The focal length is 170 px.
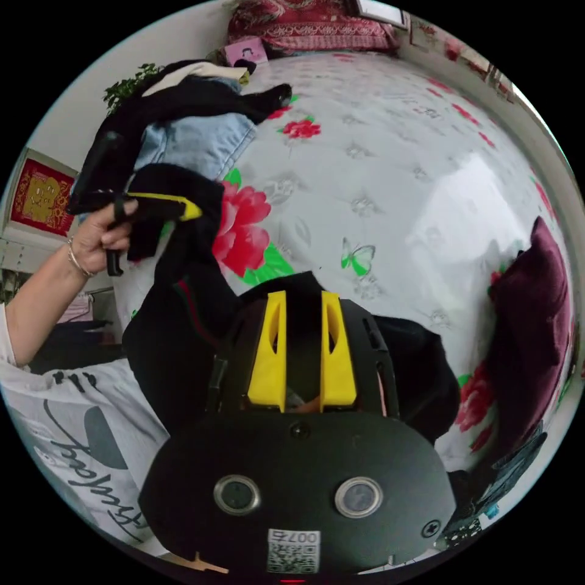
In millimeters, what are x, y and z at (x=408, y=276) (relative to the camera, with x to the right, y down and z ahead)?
(180, -34, 227)

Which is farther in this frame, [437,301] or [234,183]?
[234,183]

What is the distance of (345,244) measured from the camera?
24.7 centimetres

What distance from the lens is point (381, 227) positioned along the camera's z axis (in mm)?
239

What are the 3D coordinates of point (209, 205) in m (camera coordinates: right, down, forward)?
(-0.151, -0.172, 0.267)

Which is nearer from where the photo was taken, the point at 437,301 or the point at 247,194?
the point at 437,301

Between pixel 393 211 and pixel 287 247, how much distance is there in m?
0.192

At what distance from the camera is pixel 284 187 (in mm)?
272

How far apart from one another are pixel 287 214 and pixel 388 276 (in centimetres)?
18.8

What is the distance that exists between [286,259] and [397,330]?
0.200 metres

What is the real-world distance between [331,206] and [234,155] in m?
0.253

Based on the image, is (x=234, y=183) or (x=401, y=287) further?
(x=234, y=183)

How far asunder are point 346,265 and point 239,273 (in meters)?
0.169

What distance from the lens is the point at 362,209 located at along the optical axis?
24.7 centimetres

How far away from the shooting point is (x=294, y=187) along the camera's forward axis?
0.883 ft

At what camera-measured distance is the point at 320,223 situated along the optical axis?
0.837 ft

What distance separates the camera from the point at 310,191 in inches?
10.37

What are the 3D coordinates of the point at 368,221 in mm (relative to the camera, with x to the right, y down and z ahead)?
(124, -125, 244)

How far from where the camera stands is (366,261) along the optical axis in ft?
0.786

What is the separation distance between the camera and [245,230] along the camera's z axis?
274 millimetres

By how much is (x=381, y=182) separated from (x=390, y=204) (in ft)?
0.166
